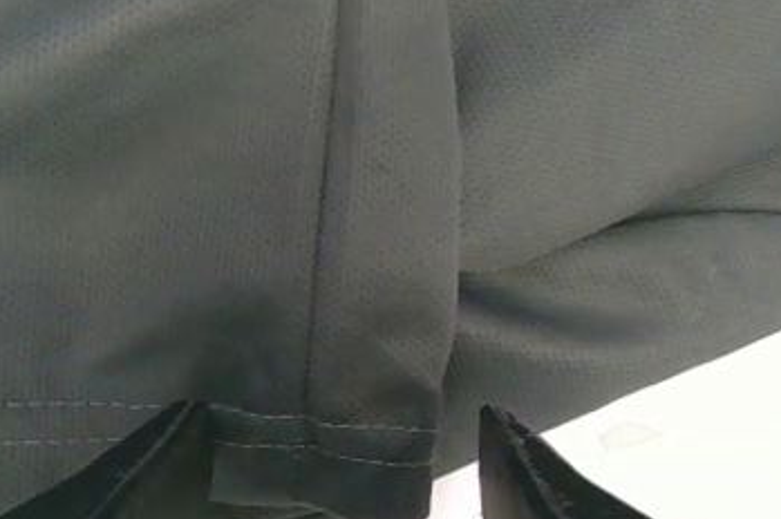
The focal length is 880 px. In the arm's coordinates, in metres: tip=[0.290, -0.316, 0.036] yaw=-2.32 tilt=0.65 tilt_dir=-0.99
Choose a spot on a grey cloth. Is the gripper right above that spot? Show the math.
Grey cloth: at (343, 88)
Going straight down, the gripper lands at: (339, 413)
Gap right in the image ≈ 0.001 m
Gap up in the image ≈ 0.054 m
Image right, in the arm's axes = (cos(yaw), sin(yaw)) = (cos(-2.32), sin(-2.32)) = (-0.681, -0.732)
Image up, in the arm's axes = (-sin(yaw), cos(yaw)) = (0.732, -0.681)
Move = gap right · image right + gap up · image up = 0.001 · (-0.681, -0.732) + 0.054 · (0.732, -0.681) = (0.039, -0.038) m
Target = tip + move = (0.290, -0.316) + (0.039, -0.038) = (0.329, -0.354) m
Distance to move = √(0.039² + (-0.038)²) = 0.054 m
Lined up (within 0.02 m)? 0.054 ≥ 0.02, so no
